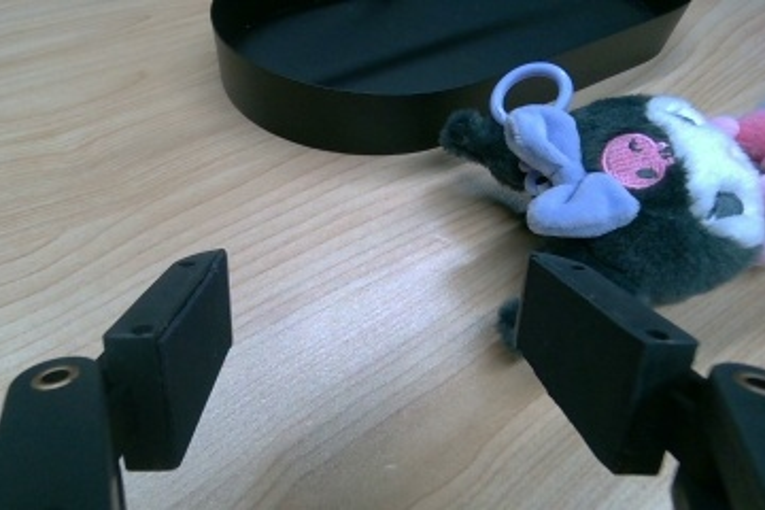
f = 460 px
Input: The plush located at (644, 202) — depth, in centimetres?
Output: 13.2 cm
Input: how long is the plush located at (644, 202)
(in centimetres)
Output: 9.7 cm
